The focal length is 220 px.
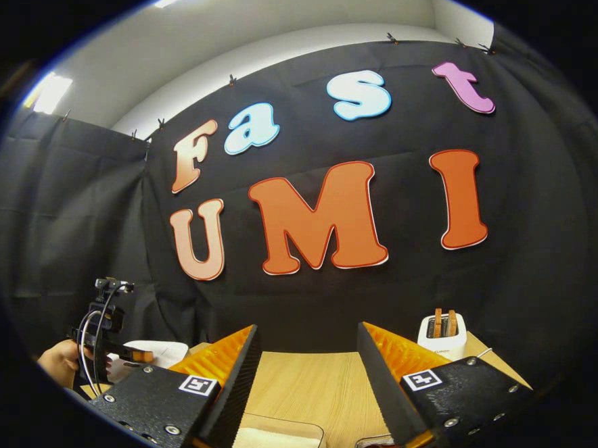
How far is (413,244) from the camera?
19.60 inches

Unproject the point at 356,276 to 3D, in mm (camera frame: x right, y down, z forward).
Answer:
(153, 158, 551)

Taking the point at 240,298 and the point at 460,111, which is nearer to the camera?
the point at 460,111

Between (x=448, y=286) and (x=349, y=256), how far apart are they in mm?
314

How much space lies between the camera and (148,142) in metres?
1.095

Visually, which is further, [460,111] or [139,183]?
[139,183]

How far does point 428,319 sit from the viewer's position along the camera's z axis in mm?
487

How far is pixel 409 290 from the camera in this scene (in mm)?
514

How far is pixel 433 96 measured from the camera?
0.447 metres

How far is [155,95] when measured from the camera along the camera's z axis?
115.4 centimetres

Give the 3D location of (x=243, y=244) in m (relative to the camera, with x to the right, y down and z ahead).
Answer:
(-0.170, 0.070, 0.650)

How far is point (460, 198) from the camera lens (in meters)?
0.445

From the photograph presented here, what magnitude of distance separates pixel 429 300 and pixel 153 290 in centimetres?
112.7

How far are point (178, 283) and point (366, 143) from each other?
983mm

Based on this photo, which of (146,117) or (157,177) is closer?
(157,177)

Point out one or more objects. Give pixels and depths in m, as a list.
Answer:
- table [308,388]: 0.452 m

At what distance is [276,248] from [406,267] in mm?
366

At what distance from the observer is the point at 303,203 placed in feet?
1.887
